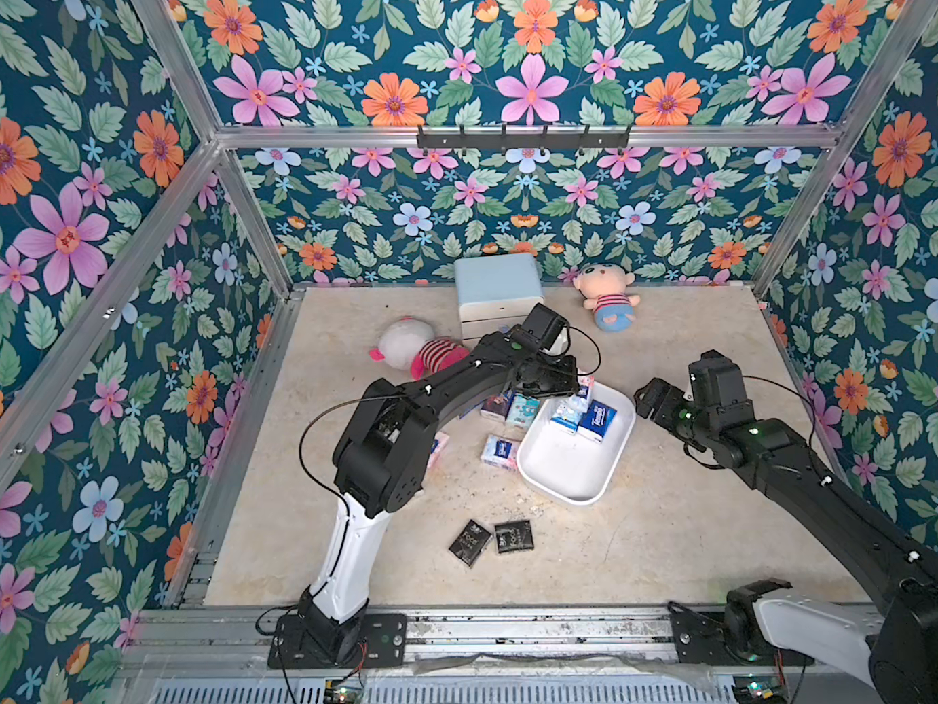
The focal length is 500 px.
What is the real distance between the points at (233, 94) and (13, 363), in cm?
56.6
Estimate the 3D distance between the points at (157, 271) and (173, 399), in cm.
22.5
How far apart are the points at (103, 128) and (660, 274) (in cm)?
112.4
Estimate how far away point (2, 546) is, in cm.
57.4
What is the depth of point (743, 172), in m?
1.027
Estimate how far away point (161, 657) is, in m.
0.741
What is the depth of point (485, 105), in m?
0.913
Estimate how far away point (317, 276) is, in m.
1.249
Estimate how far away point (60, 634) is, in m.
0.647
